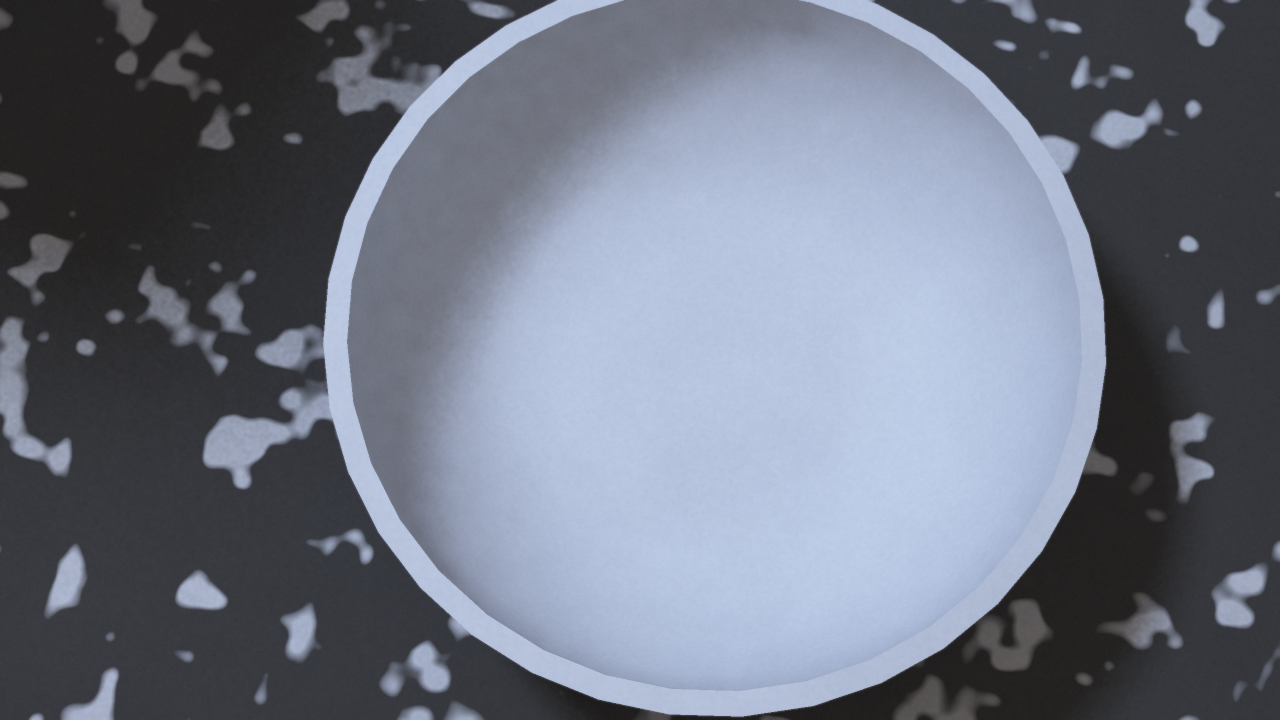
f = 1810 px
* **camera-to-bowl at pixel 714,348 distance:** 10.1 inches
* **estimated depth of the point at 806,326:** 10.1 inches
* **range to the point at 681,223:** 10.3 inches
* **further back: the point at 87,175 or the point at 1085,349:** the point at 87,175
